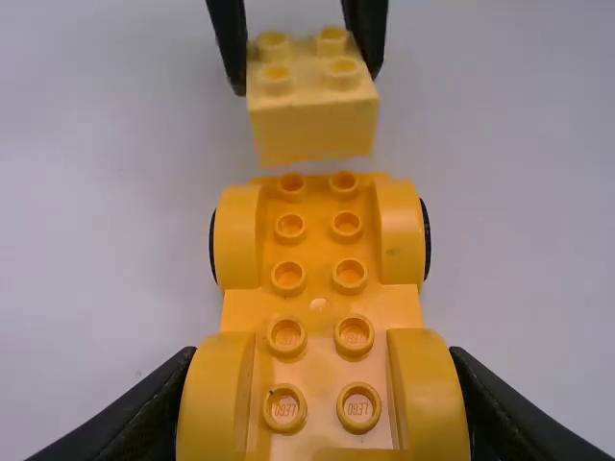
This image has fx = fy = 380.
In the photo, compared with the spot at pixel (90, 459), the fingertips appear higher.
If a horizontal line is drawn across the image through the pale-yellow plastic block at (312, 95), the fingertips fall below it.
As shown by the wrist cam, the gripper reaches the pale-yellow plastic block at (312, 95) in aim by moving up.
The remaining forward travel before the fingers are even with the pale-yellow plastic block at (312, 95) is 0.026 metres.
